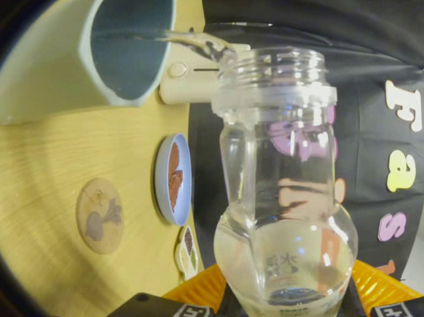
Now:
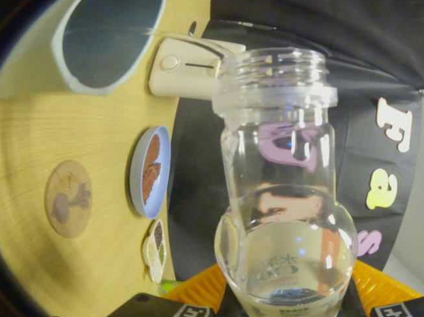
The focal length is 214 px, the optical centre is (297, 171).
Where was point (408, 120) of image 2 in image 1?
[416, 99]
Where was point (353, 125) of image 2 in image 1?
[364, 110]
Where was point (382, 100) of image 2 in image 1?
[389, 82]
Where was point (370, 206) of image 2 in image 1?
[392, 188]
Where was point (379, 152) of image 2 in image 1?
[394, 134]
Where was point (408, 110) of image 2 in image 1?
[415, 90]
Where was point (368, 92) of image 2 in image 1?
[374, 75]
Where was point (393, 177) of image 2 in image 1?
[410, 157]
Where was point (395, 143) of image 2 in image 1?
[408, 123]
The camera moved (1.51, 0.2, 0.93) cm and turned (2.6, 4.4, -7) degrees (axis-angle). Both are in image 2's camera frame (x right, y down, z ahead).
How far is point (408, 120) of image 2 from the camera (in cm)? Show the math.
In image 1: (416, 99)
Lens distortion: too large to triangulate
Estimated depth ≈ 130.0 cm
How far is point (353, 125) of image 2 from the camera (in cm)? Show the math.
In image 1: (364, 110)
Lens distortion: too large to triangulate
Estimated depth ≈ 107.5 cm
